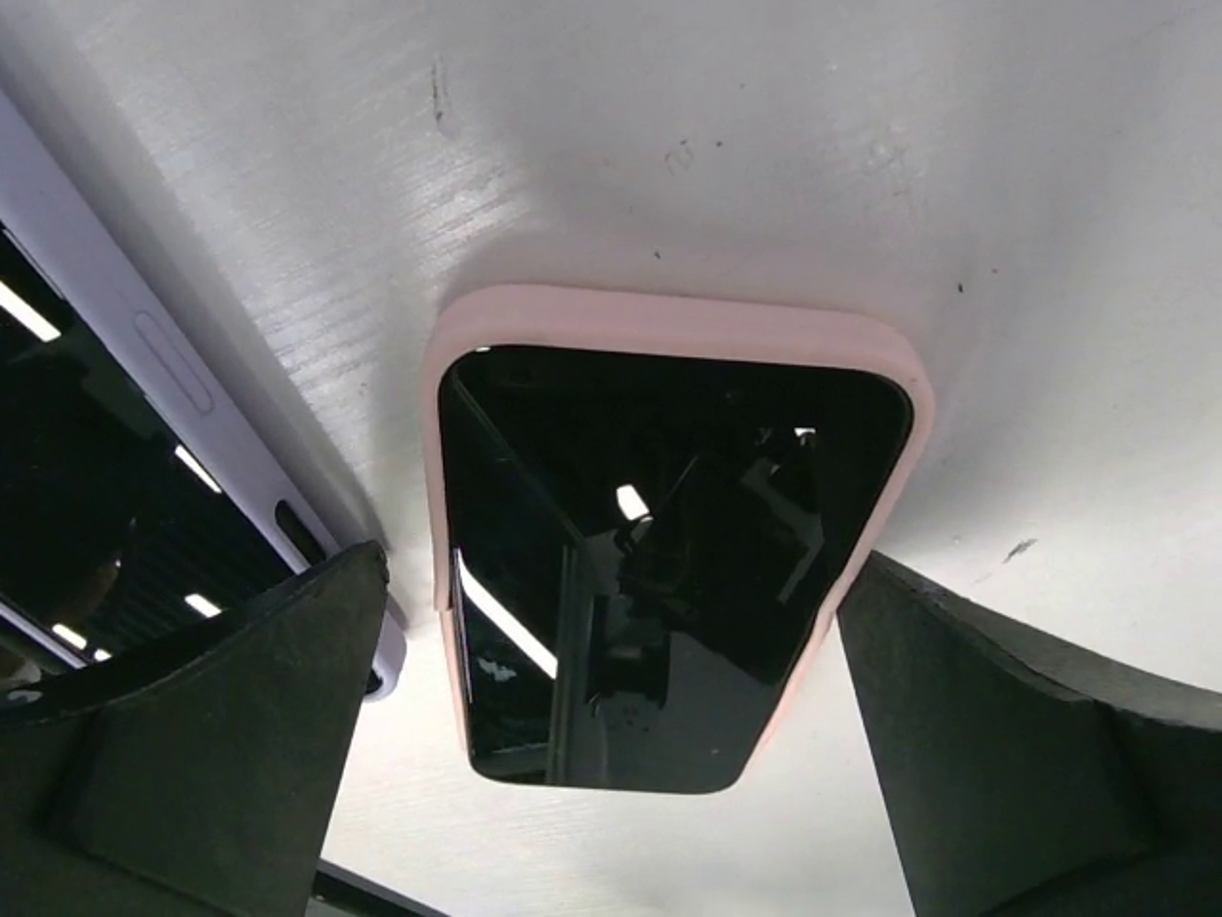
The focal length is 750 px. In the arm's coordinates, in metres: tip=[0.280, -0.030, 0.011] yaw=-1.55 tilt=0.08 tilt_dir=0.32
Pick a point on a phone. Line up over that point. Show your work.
Phone: at (669, 476)
Where the gripper would land: (606, 556)
Error right in the image ~ 0.011 m
Error up in the image ~ 0.037 m
Image right, in the arm's axes = (cos(yaw), sin(yaw)) = (cos(-1.55), sin(-1.55)) = (0.021, -1.000)
Image up, in the arm's axes = (-sin(yaw), cos(yaw)) = (1.000, 0.021)
Move = error right * image right + error up * image up = 0.011 * (0.021, -1.000) + 0.037 * (1.000, 0.021) = (0.037, -0.010) m
Goal = tip + move = (0.280, -0.030) + (0.037, -0.010) = (0.317, -0.040) m
Distance to move = sqrt(0.037**2 + (-0.010)**2) = 0.038 m
Lined up already (within 0.02 m)? 0.038 >= 0.02, so no
